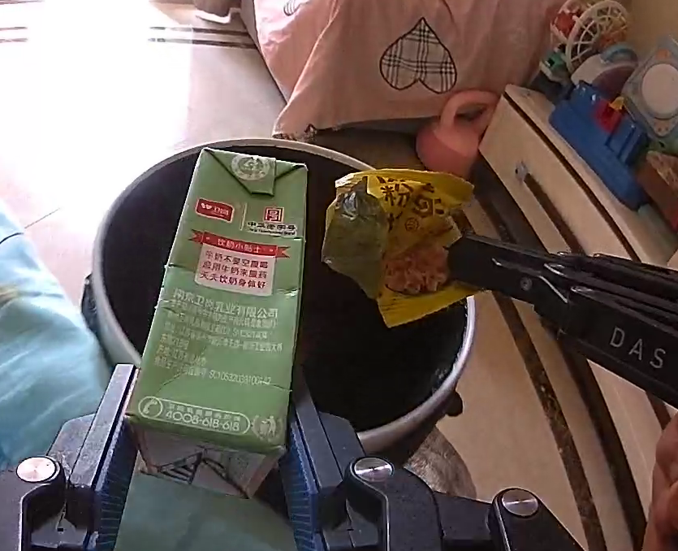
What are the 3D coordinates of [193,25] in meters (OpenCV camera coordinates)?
(-0.529, -0.989, 1.744)

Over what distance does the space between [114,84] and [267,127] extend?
1.603ft

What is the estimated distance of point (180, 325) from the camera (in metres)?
0.104

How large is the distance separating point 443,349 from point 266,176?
0.161 meters

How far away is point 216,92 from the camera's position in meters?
1.403

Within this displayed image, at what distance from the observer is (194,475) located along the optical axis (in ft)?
0.356

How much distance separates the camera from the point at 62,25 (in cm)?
152.7

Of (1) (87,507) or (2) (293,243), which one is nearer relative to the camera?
(1) (87,507)

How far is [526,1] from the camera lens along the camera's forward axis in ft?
3.457

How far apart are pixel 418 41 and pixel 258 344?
3.794 feet

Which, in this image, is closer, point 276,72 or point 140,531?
point 140,531

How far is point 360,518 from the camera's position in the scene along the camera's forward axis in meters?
0.078

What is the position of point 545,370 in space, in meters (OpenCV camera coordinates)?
(0.446, 0.197, 0.987)

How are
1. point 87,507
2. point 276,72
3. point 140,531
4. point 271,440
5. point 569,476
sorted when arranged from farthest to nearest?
point 276,72, point 569,476, point 140,531, point 271,440, point 87,507

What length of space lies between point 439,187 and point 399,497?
0.465ft

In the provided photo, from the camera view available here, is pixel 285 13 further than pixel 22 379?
Yes

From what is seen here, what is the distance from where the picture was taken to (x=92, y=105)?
1.195m

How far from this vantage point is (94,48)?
144.0 cm

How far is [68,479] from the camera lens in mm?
71

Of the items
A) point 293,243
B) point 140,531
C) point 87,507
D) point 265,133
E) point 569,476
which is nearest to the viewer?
point 87,507

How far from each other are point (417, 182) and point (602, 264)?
0.098m

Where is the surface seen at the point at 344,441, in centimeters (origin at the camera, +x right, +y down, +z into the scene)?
(0.2, 3.2, 9.3)

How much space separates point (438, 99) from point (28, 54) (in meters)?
1.318
